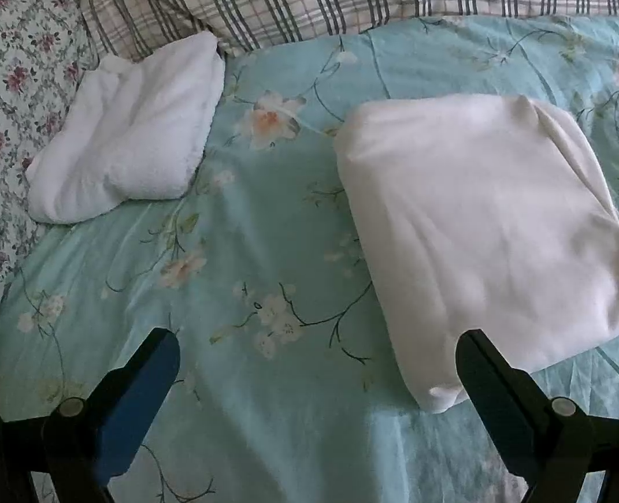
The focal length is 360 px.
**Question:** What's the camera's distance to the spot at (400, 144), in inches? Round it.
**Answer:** 12 inches

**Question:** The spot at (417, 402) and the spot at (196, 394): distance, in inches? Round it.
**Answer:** 7 inches

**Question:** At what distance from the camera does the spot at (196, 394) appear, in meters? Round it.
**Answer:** 0.28 meters

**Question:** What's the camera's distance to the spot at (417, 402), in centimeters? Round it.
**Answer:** 21 centimeters

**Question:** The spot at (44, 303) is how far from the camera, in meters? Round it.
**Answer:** 0.37 meters

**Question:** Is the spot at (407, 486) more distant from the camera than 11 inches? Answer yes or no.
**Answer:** No

